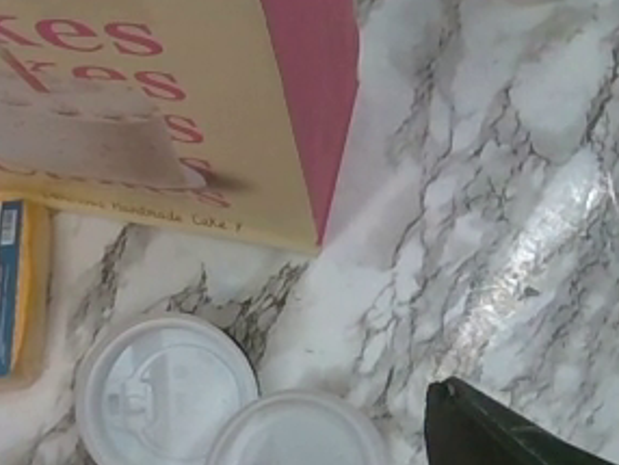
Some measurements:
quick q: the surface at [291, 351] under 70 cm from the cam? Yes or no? yes
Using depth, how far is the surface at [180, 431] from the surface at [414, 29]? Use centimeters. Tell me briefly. From the surface at [180, 431] to the surface at [414, 29] it is 26.8 cm.
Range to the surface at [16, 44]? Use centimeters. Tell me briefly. The depth of the surface at [16, 44] is 30.3 cm.
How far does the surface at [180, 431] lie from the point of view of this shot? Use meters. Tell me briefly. The surface at [180, 431] is at a depth of 0.424 m.
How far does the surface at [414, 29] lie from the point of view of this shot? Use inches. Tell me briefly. The range from the camera to the surface at [414, 29] is 20.1 in.
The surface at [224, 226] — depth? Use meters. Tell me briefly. In this image, the depth of the surface at [224, 226] is roughly 0.449 m.
